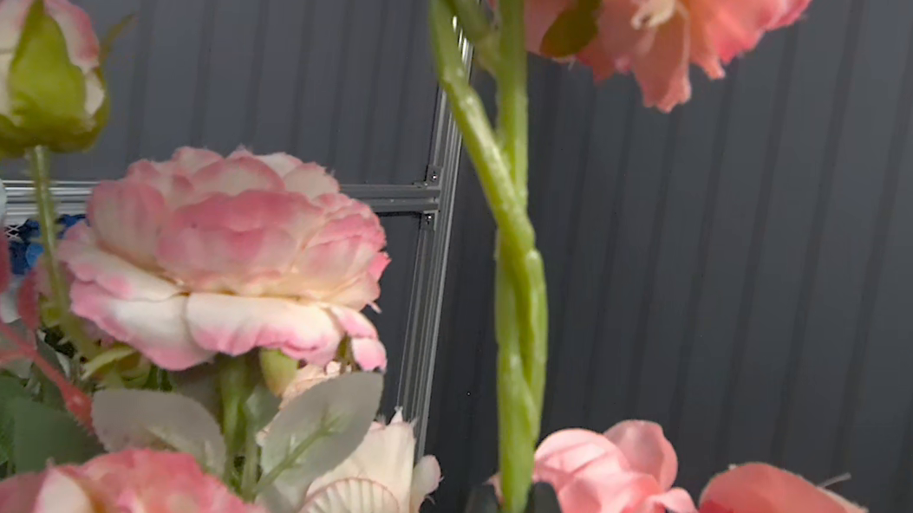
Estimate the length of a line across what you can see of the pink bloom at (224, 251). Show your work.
Physical size ≈ 3.7 cm
Endpoints: (224, 157), (224, 352)
Size in pixels = 352 − 157 = 195 px
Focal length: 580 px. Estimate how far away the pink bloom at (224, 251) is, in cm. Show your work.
Depth = focal length × physical size / size in pixels = 580 × 3.7 / 195 = 11.0 cm
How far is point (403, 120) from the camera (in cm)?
81.7
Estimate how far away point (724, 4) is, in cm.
7.4
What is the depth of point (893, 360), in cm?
58.1
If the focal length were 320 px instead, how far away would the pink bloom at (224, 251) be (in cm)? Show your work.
Depth = focal length × physical size / size in pixels = 320 × 3.7 / 195 = 6.1 cm
